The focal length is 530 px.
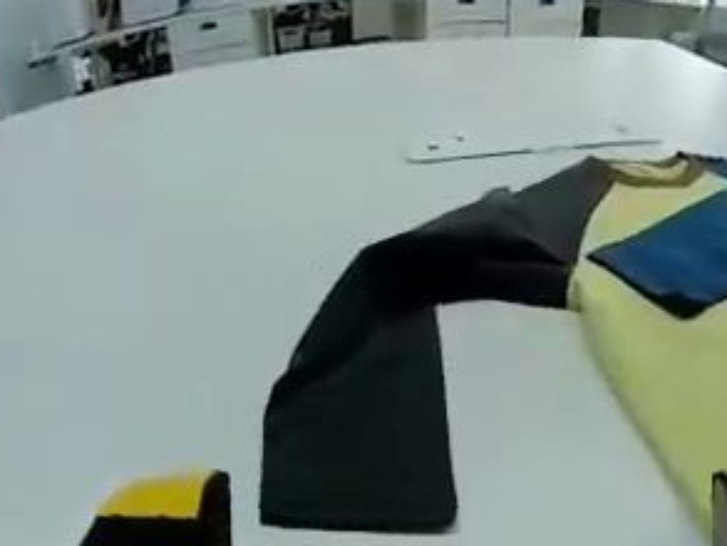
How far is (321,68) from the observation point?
2.816 feet

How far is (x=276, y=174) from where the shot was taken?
1.641ft

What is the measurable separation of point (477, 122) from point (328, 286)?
0.326 metres

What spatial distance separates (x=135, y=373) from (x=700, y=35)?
3.094 m

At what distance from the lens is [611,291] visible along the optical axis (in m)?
0.304

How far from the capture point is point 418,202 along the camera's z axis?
429mm

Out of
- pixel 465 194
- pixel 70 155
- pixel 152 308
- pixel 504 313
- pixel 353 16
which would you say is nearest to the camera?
pixel 504 313

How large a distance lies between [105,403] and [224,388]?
0.077 m

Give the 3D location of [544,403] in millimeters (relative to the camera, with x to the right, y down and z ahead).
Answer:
(89, 67, 248)

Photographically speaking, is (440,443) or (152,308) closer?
(440,443)

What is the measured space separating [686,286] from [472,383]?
0.164 meters

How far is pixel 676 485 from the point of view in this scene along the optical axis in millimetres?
192

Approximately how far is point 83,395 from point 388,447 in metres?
0.190

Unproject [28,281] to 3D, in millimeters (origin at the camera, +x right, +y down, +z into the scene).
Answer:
(-299, 10, 394)

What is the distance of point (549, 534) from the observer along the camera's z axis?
0.189 metres

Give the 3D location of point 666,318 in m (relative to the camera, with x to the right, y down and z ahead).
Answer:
(0.181, 0.029, 0.279)

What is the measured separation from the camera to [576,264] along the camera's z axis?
1.082 feet

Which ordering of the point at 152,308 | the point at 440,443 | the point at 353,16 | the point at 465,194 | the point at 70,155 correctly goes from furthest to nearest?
1. the point at 353,16
2. the point at 70,155
3. the point at 465,194
4. the point at 152,308
5. the point at 440,443

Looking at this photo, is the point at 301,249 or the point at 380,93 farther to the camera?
the point at 380,93

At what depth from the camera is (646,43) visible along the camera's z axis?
100.3cm

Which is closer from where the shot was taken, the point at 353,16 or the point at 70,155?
the point at 70,155

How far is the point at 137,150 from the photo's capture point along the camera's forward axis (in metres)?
0.615

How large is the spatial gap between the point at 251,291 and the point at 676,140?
1.602 ft
